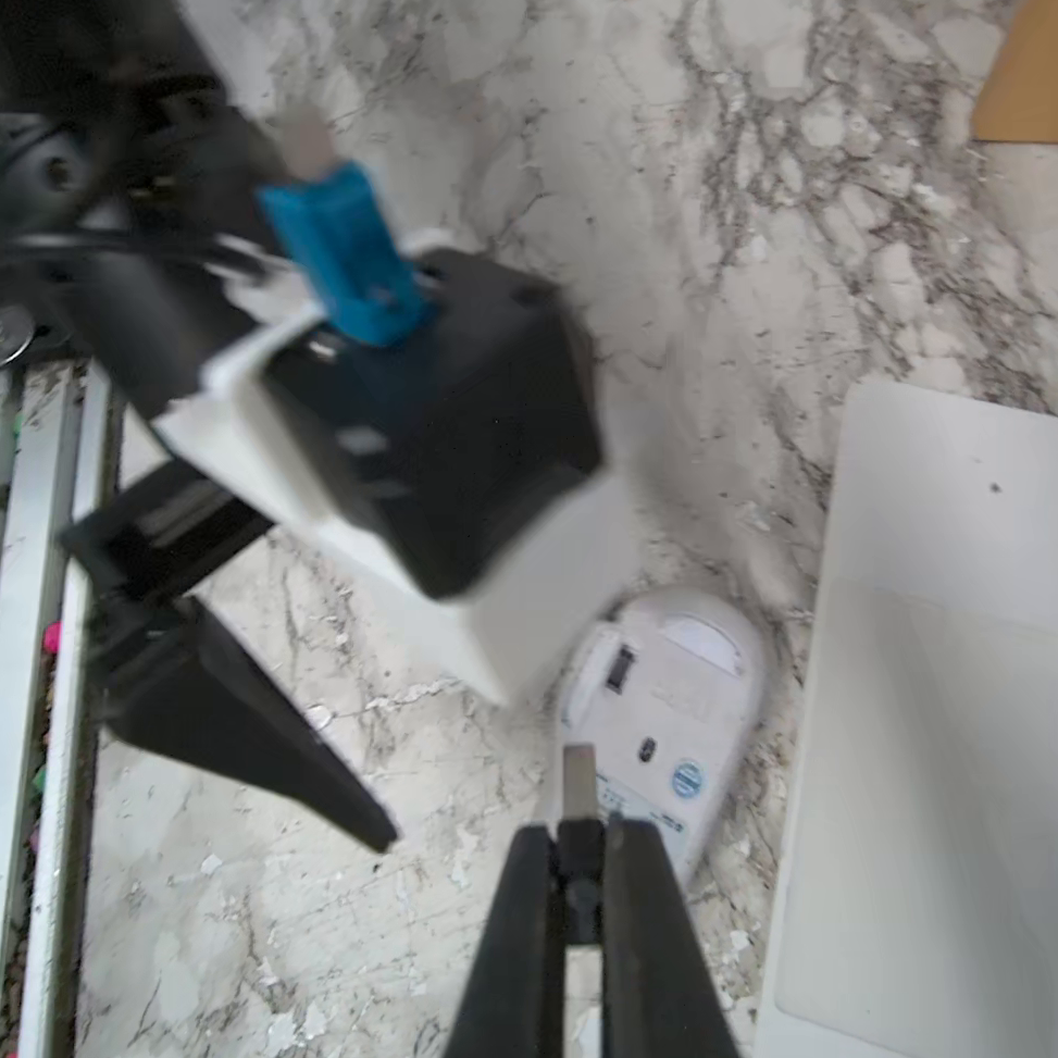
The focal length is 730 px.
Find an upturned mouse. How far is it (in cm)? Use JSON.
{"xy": [683, 693], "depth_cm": 25.2}
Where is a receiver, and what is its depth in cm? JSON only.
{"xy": [580, 780], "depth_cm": 9.9}
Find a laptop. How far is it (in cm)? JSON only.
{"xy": [928, 655], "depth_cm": 27.3}
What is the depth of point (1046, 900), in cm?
24.2
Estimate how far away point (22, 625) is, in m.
0.306
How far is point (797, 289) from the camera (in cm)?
34.1
